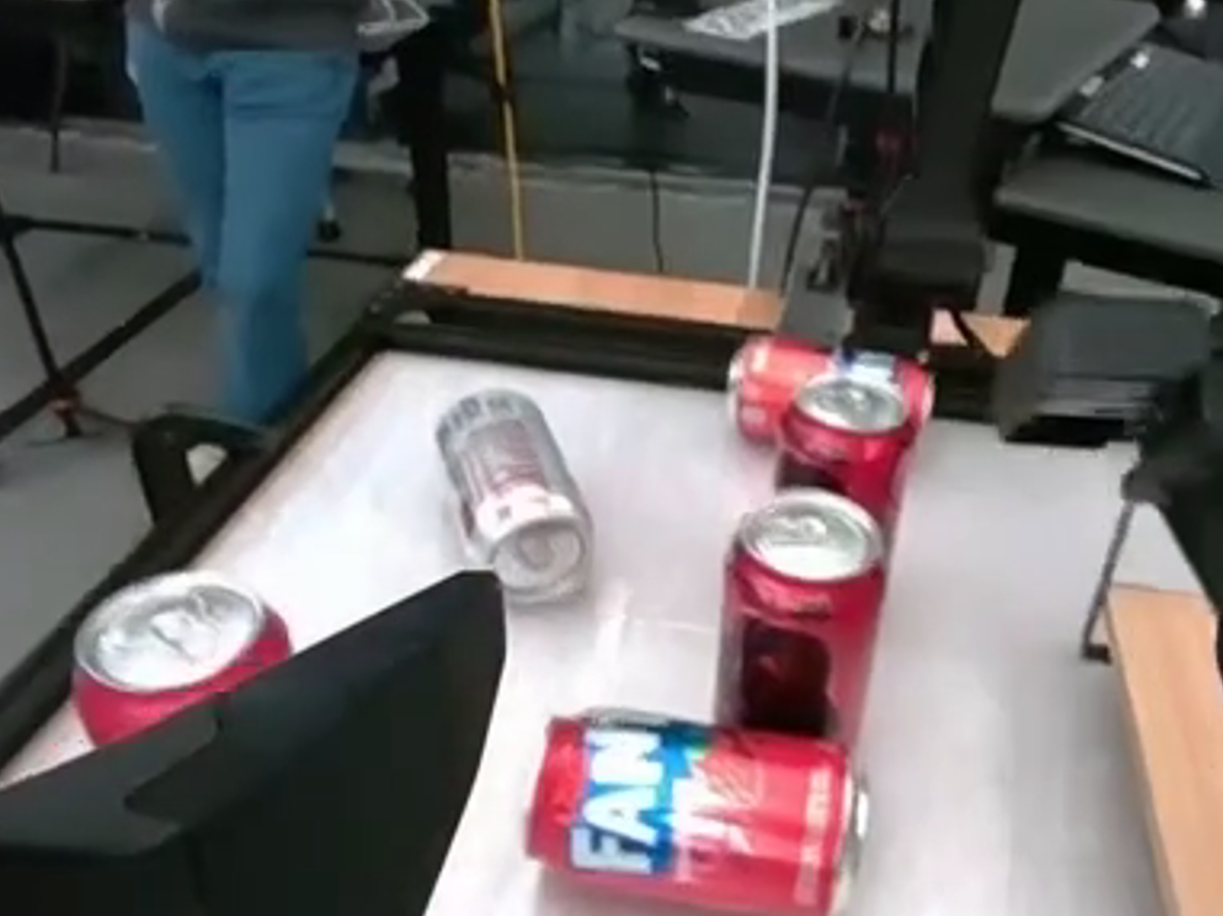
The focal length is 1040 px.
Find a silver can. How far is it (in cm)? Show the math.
Location: (526, 523)
Edges: (458, 516), (570, 479)
Size in pixels = sqrt((570 - 458)^2 + (516 - 479)^2) = 118 px
Actual size: about 5.8 cm
Depth = focal length * actual size / size in pixels = 1040 * 5.8 / 118 = 51.1 cm
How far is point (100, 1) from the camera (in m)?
1.78
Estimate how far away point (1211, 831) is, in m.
0.40
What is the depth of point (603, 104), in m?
3.57
